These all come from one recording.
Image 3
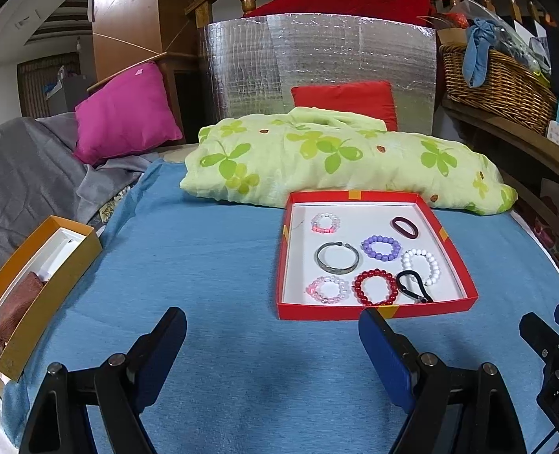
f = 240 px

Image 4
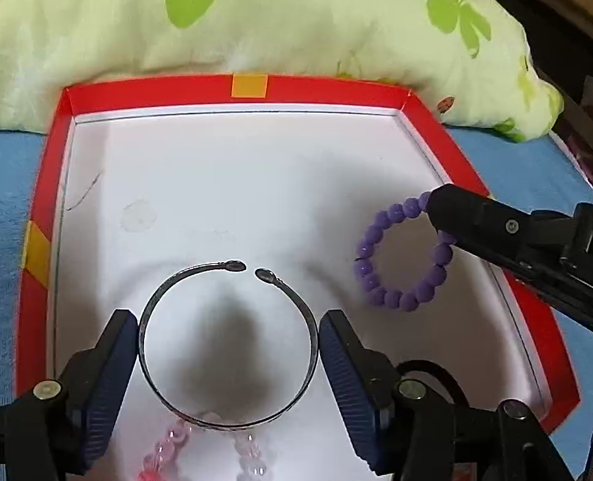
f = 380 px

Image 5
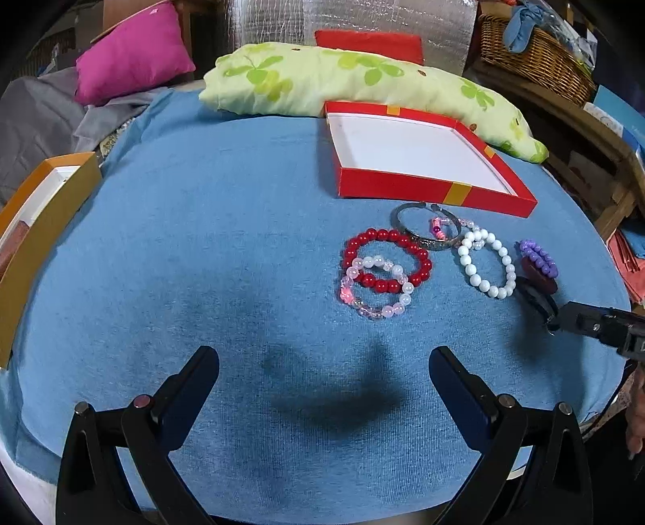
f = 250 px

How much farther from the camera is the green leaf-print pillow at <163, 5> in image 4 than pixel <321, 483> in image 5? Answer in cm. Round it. 8cm
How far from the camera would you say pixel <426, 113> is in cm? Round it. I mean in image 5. 37cm
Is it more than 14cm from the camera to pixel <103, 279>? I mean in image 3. yes
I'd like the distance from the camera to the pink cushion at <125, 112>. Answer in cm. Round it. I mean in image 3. 61cm
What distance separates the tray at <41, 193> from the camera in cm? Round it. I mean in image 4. 15cm
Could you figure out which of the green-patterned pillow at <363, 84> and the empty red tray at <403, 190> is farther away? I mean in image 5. the green-patterned pillow
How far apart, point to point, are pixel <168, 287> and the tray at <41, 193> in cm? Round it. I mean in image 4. 8cm
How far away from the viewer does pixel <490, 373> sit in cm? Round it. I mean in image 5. 14cm
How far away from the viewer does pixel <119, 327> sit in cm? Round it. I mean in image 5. 14cm
